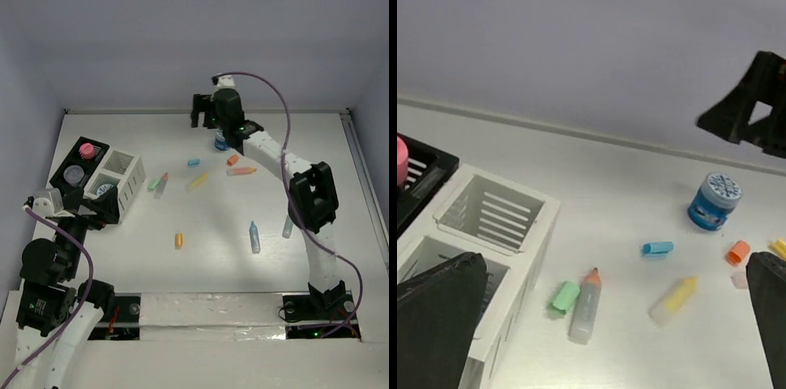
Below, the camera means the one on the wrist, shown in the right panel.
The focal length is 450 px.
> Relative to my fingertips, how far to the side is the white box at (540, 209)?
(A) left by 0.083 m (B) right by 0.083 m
A
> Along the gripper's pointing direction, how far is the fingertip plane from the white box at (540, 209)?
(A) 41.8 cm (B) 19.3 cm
B
